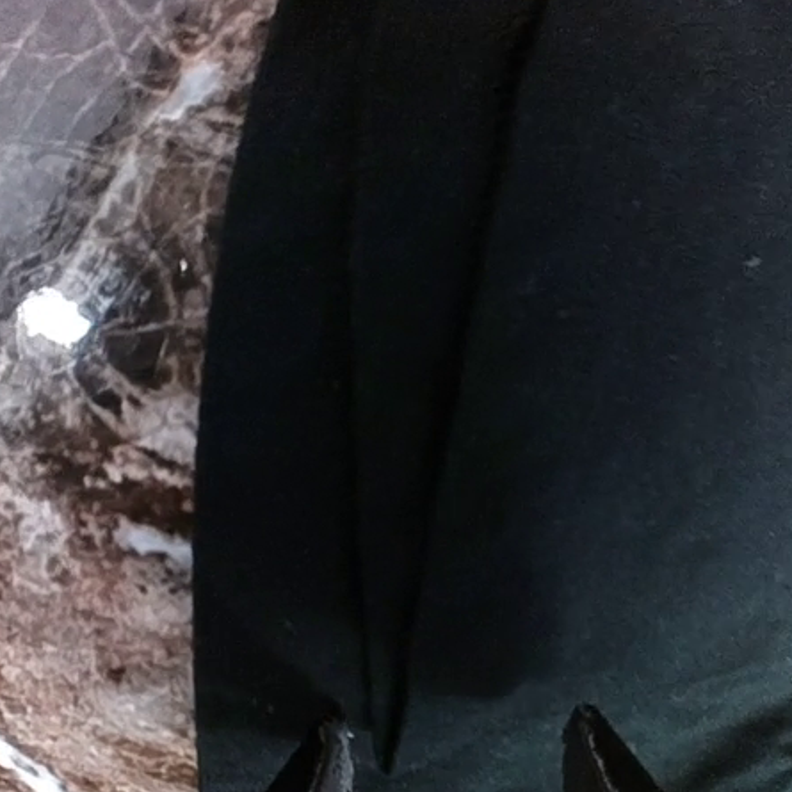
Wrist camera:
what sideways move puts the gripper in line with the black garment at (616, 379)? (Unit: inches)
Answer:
Looks like 0.8 in to the right.
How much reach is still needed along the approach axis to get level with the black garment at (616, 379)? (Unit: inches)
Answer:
That'd be 0.5 in.
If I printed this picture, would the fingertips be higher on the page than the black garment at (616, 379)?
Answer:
No.
